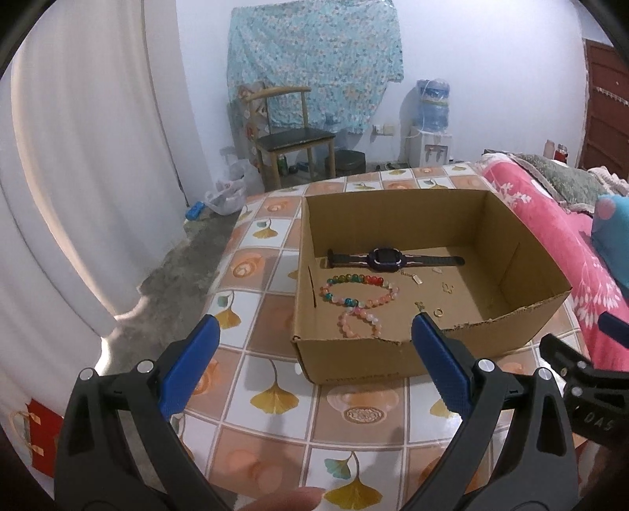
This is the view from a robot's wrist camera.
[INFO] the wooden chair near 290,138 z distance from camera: 126.2 centimeters
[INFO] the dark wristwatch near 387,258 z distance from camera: 35.1 centimeters
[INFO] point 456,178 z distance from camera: 54.8 centimeters
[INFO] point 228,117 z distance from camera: 159.8 centimeters
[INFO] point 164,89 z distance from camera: 103.4 centimeters
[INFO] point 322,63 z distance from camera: 137.3 centimeters
